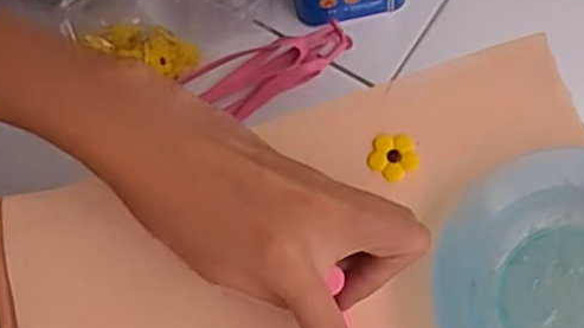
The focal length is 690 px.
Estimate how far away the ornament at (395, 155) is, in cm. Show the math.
Opposite edges: (366, 159), (418, 159)
Real size ≈ 2.5 cm
Size in pixels = 418 - 366 = 52 px
Depth = focal length × real size / size in pixels = 690 × 2.5 / 52 = 33.2 cm
